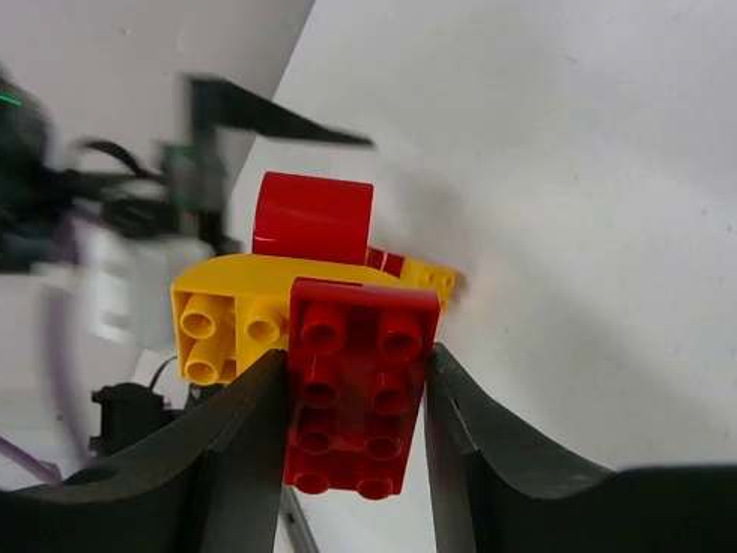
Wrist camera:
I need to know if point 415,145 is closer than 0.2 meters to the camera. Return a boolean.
false
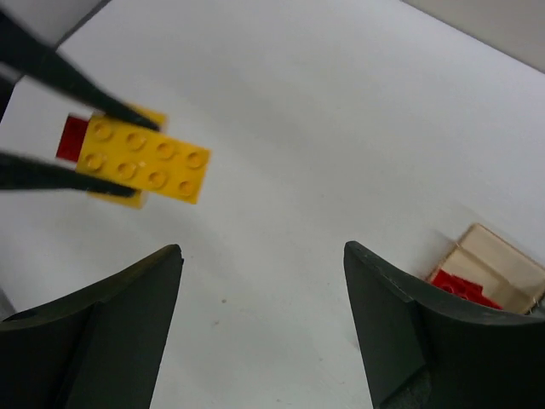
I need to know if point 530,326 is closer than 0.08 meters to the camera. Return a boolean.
true
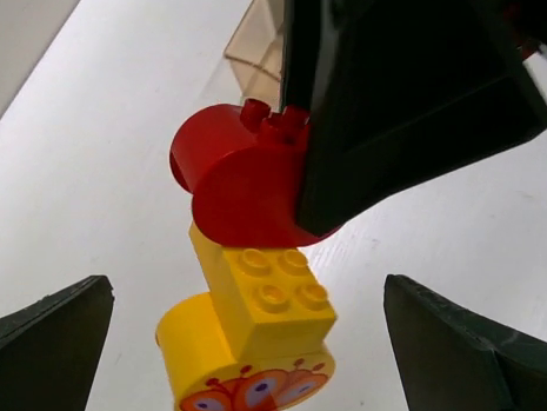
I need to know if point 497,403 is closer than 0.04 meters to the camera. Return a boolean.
false
